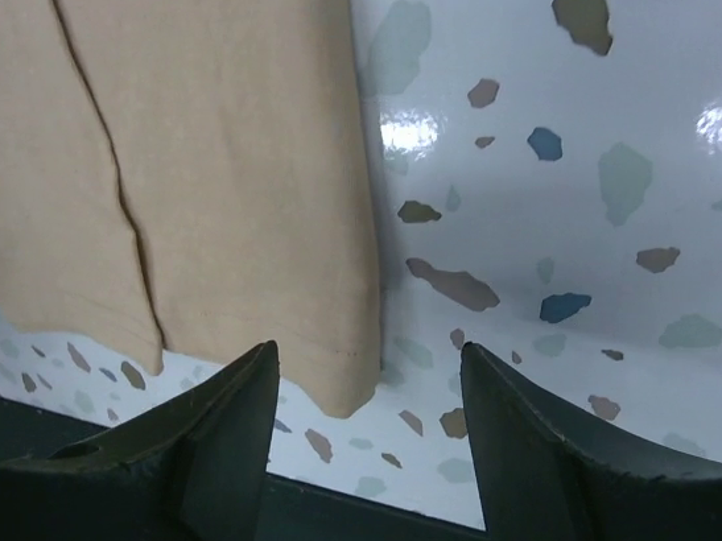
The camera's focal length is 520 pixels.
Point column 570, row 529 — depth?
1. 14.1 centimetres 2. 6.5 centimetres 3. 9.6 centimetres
2.
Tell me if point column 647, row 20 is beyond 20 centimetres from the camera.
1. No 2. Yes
1.
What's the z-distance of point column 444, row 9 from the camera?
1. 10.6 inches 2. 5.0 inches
2.
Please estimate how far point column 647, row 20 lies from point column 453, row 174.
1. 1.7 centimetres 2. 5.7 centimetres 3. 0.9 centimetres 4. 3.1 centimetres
2.
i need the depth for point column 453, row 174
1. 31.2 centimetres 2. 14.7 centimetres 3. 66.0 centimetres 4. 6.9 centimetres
2.
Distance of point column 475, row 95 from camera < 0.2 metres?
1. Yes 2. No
1.
